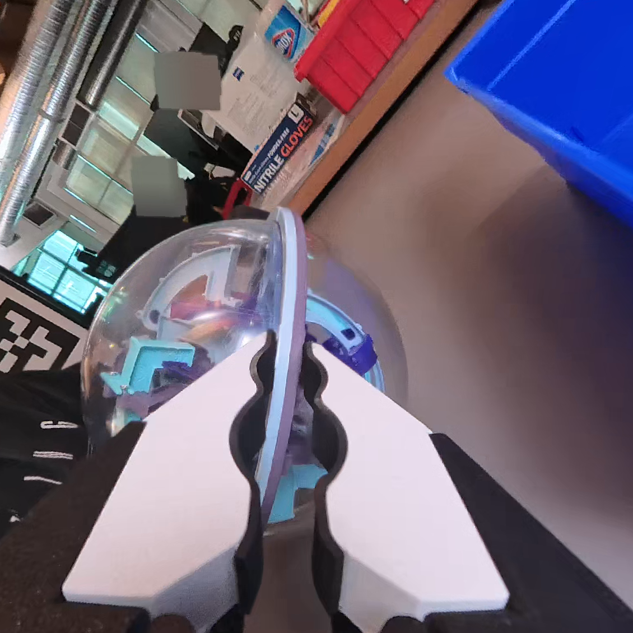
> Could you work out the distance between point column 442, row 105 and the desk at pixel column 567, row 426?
491 mm
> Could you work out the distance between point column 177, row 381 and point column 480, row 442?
159 mm
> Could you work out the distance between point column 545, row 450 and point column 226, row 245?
165 mm
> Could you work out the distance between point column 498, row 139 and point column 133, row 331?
368 mm
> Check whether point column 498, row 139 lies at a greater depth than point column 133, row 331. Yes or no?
Yes
